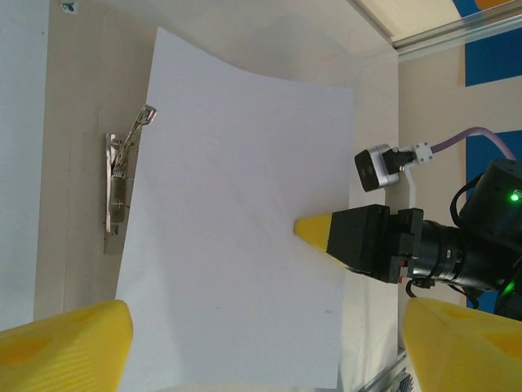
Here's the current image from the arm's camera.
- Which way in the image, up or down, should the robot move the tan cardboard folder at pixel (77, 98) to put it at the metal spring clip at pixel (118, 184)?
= down
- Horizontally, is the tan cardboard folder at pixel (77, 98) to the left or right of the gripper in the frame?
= left
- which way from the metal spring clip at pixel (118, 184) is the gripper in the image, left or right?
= right
